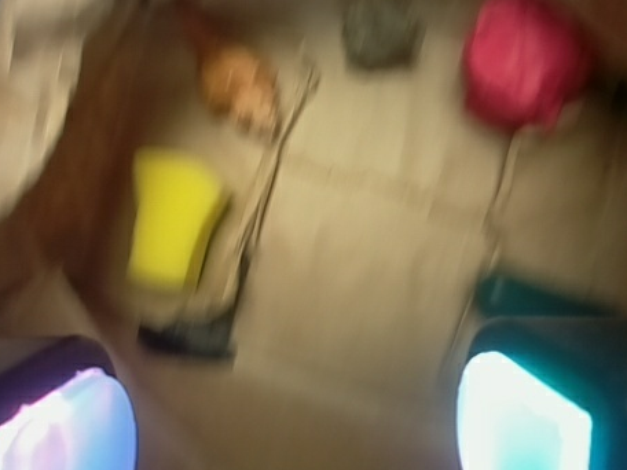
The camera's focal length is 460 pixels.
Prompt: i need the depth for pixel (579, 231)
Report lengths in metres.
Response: 0.211 metres.

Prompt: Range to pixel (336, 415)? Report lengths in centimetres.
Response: 21.7 centimetres.

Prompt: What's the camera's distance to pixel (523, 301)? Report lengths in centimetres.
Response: 19.0 centimetres.

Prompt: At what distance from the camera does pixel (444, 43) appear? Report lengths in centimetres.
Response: 21.7 centimetres.

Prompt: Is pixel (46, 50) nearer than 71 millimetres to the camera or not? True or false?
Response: False.

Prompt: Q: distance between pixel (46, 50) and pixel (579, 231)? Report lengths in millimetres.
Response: 226 millimetres.

